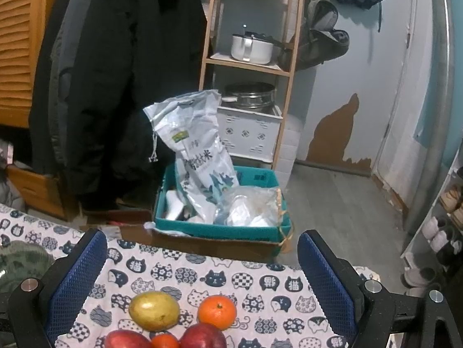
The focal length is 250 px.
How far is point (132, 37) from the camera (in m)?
0.610
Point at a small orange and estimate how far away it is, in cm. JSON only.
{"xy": [217, 311], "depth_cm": 34.5}
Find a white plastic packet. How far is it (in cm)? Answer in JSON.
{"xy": [185, 121], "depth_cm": 65.0}
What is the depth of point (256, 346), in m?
0.335
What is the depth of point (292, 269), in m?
0.455
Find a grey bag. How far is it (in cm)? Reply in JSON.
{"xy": [322, 43], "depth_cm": 71.1}
